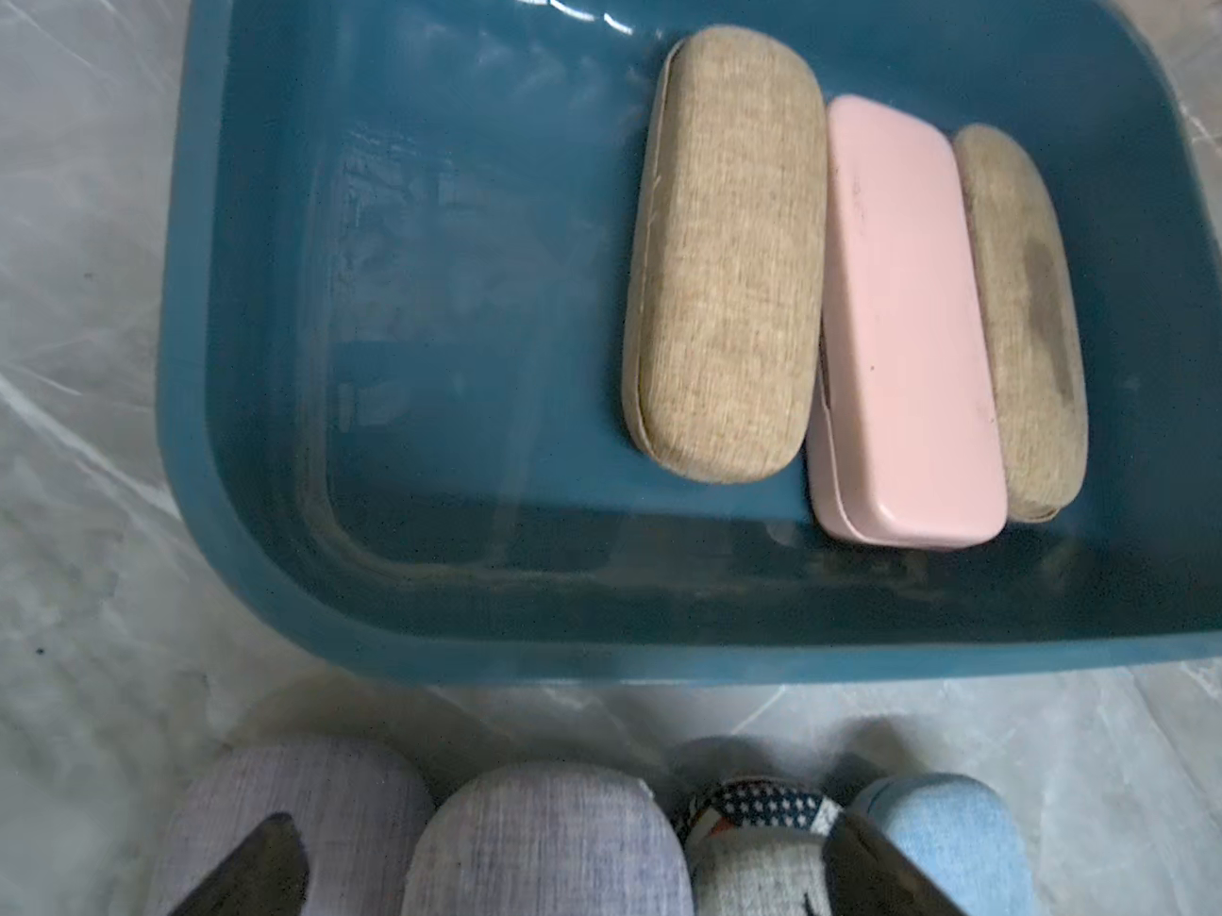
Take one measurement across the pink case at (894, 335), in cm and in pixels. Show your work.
Actual span ~ 16.4 cm
Endpoints: (870, 100), (916, 547)
Apparent span = sqrt((916 - 870)**2 + (547 - 100)**2) = 449 px
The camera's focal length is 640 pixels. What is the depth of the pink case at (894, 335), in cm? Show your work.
Distance = focal length * actual span / apparent span = 640 * 16.4 / 449 = 23.4 cm
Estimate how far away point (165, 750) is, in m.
0.160
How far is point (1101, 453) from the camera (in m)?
0.274
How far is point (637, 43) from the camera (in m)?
0.248
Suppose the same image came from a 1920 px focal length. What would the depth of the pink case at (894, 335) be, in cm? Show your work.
Distance = focal length * actual span / apparent span = 1920 * 16.4 / 449 = 70.1 cm
